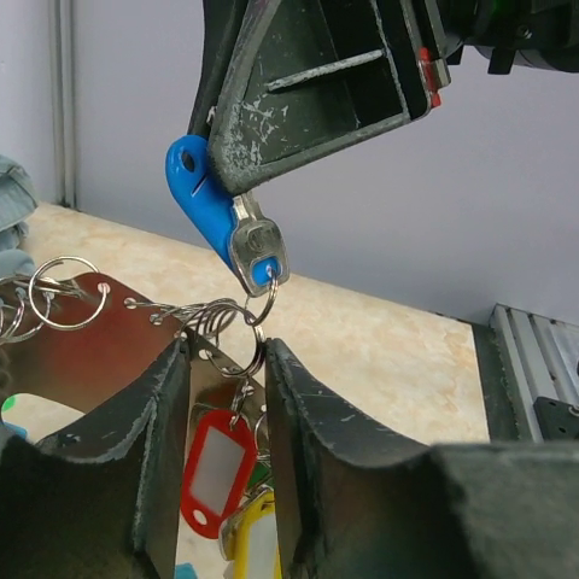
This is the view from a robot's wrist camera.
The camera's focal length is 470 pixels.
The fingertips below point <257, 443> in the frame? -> No.
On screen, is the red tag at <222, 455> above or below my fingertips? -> Below.
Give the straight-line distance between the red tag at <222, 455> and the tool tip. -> About 0.035 meters.
